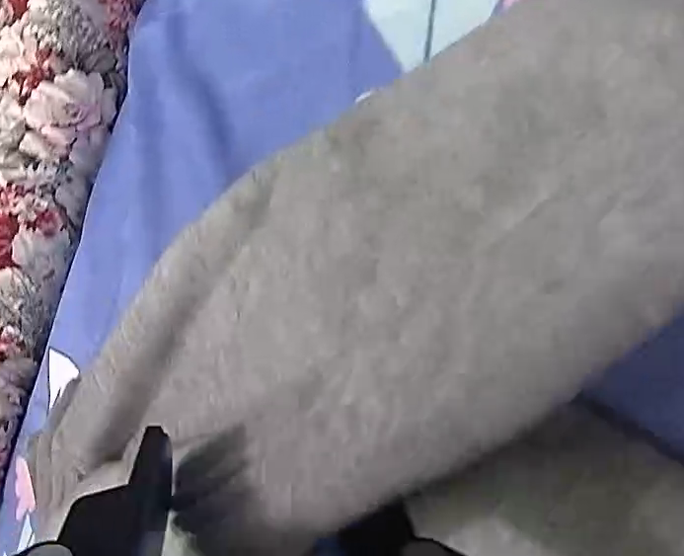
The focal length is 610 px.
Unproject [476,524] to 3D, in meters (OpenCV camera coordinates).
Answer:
(0.031, 0.054, 0.126)

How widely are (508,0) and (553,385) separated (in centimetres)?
13.2

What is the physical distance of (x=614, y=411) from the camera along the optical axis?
12.5 cm

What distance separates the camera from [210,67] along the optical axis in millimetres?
364

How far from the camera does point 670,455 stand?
0.11m

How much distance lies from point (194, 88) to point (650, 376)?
33.6cm

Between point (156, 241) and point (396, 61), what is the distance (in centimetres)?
22.0

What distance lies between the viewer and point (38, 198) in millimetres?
512

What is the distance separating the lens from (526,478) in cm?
12.4

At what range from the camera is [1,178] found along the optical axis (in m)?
0.50

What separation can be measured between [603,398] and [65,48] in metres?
0.55

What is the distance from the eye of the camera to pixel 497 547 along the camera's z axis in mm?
120

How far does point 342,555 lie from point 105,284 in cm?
41.1

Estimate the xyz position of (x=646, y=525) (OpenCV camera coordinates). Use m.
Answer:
(0.061, 0.047, 0.102)

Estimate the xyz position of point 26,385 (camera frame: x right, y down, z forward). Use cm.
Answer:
(-30.2, 10.5, 52.3)

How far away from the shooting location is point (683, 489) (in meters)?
0.10

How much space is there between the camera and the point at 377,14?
238 mm
